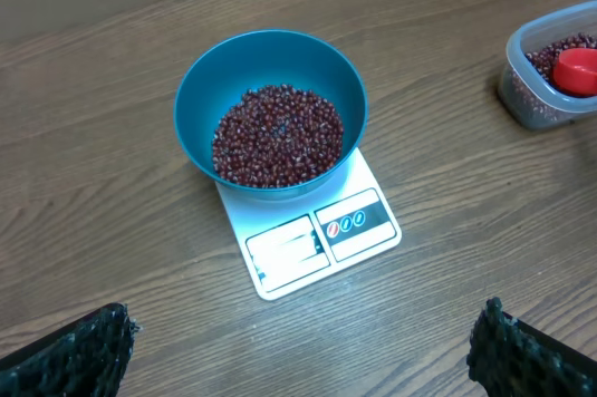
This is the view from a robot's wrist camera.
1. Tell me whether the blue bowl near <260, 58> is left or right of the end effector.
Left for the blue bowl near <260, 58>.
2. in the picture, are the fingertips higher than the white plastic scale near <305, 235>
No.
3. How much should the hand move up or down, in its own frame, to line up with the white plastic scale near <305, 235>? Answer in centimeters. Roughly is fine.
Shift 12 cm down.
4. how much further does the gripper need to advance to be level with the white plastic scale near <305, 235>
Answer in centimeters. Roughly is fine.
Estimated 23 cm.
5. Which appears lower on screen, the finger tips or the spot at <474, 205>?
The finger tips are lower in the frame.
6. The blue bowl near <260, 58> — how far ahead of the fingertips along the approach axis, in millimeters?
About 318 mm, forward only.
